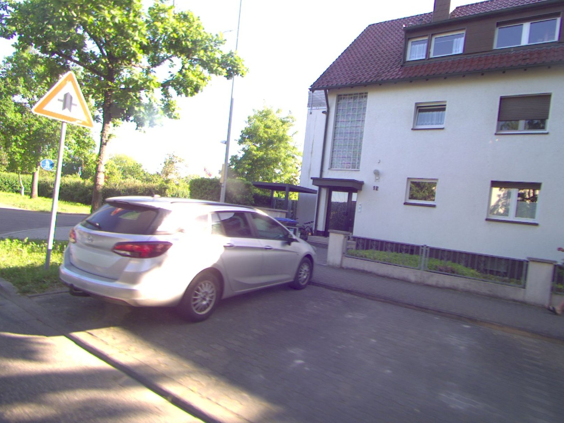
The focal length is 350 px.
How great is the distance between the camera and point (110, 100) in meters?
7.39

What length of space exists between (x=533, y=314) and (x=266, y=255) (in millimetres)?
4923

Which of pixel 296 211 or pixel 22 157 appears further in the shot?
pixel 22 157

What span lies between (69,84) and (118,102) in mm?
1696

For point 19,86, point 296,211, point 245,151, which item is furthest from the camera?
point 245,151

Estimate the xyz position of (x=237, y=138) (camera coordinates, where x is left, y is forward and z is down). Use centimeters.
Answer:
(494, 3962, -788)

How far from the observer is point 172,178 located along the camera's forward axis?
1053 inches

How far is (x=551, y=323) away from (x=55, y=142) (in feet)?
86.2

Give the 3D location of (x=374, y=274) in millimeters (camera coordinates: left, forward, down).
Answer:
(-2317, 8549, 1504)

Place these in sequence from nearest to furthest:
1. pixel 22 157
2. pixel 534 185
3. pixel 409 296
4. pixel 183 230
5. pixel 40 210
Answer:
pixel 183 230
pixel 409 296
pixel 534 185
pixel 40 210
pixel 22 157

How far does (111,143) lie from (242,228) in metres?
4.32

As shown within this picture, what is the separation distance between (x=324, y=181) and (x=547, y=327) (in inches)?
379

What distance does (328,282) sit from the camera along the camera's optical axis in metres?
7.14

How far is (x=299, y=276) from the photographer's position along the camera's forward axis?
6.55 metres

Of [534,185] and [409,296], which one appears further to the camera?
[534,185]

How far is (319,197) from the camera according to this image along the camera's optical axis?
15.1 metres

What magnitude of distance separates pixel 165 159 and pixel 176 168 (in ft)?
6.06

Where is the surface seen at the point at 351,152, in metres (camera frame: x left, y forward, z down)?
(-3.18, 15.68, -2.58)

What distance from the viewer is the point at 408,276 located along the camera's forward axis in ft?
26.5

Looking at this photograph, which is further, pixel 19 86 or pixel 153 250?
pixel 19 86

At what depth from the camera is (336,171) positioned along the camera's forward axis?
1478 centimetres

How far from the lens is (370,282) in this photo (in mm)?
7538

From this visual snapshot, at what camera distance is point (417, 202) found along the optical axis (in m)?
12.9
